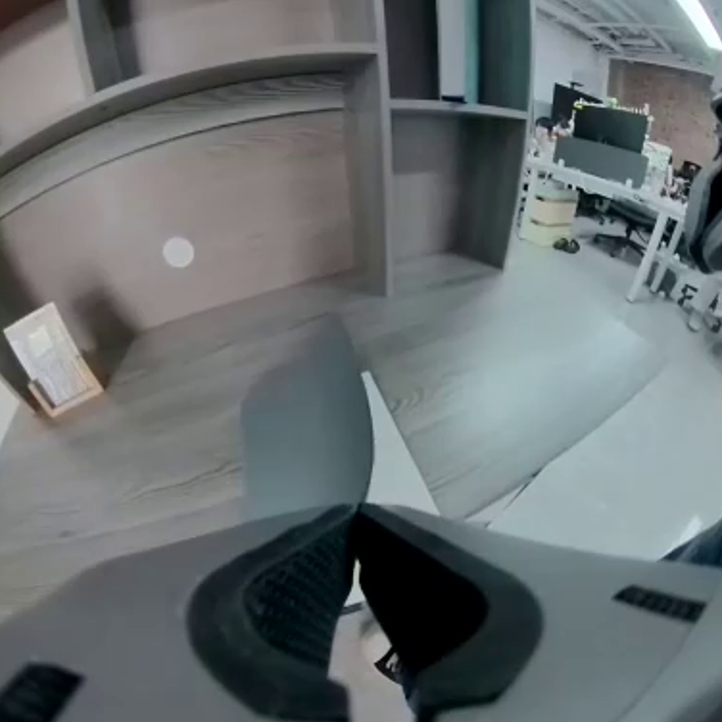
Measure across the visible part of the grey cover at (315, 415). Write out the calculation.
Real size: about 14.0 cm
Endpoints: (240, 424), (370, 409)
Apparent size = sqrt((370 - 240)^2 + (424 - 409)^2) = 131 px
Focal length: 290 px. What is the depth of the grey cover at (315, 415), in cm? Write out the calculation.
Depth = focal length * real size / apparent size = 290 * 14.0 / 131 = 31.0 cm
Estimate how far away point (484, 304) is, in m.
0.428
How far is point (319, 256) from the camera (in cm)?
50.6
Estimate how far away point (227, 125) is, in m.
0.318
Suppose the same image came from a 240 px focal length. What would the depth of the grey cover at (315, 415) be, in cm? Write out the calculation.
Depth = focal length * real size / apparent size = 240 * 14.0 / 131 = 25.6 cm
